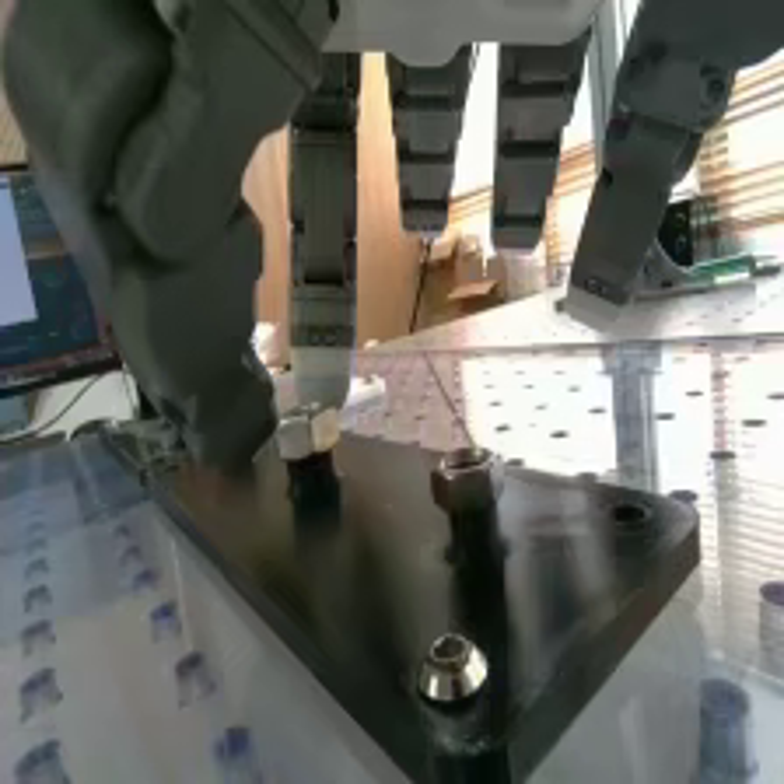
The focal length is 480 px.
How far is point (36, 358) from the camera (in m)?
0.884
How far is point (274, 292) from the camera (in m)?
2.711
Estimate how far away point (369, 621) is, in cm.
8.3
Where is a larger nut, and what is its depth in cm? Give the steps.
Pixel: (470, 481)
Edge pixels: (432, 481), (502, 481)
Size in the image = 502 - 432 = 70 px
Physical size ≈ 1.3 cm
Depth = focal length × physical size / size in the image = 480 × 1.3 / 70 = 8.9 cm
